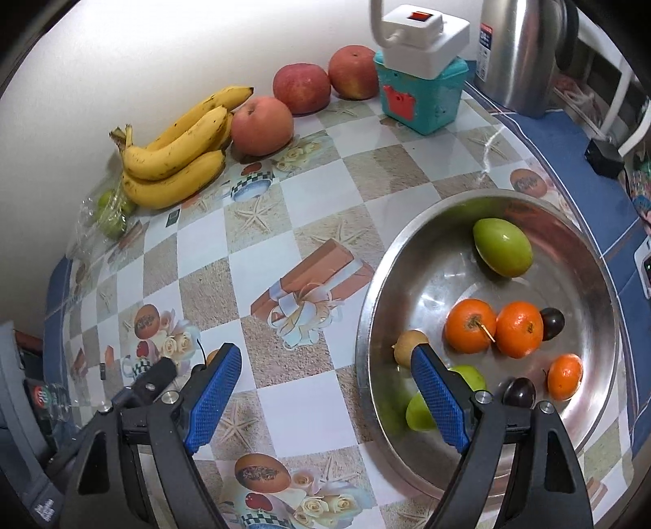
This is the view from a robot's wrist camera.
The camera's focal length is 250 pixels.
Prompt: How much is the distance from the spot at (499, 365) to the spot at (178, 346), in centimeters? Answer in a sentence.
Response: The spot at (499, 365) and the spot at (178, 346) sit about 28.3 cm from each other.

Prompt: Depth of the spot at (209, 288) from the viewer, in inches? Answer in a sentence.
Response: From where the picture was taken, the spot at (209, 288) is about 8.6 in away.

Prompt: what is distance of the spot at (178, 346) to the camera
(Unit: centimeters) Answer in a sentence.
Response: The spot at (178, 346) has a depth from the camera of 21.0 cm.

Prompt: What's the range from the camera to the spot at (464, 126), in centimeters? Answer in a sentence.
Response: From where the picture was taken, the spot at (464, 126) is about 21.6 cm away.

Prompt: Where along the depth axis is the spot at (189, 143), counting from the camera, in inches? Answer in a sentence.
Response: In camera coordinates, the spot at (189, 143) has a depth of 8.7 in.

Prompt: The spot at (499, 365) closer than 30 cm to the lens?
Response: yes

